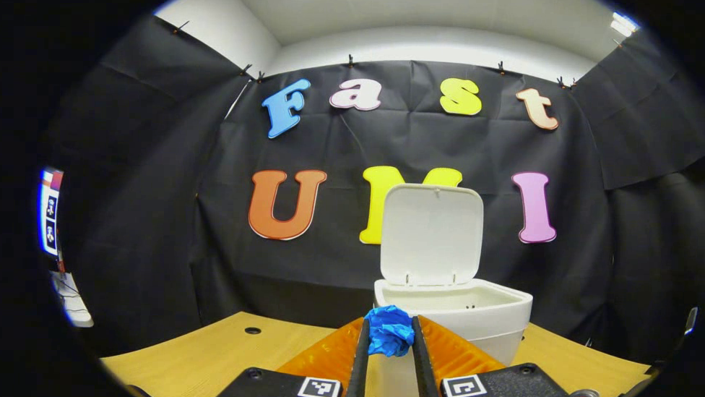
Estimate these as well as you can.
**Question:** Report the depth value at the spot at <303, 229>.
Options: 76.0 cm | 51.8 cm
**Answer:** 76.0 cm

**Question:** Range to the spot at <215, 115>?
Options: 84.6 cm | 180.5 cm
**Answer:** 84.6 cm

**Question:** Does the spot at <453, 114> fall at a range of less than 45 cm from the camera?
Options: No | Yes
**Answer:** No

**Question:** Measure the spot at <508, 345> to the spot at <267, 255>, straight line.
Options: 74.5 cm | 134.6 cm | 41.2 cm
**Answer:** 74.5 cm

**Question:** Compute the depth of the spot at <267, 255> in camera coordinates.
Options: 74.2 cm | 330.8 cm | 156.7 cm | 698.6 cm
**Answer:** 74.2 cm

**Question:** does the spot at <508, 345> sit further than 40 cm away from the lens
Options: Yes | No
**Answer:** No

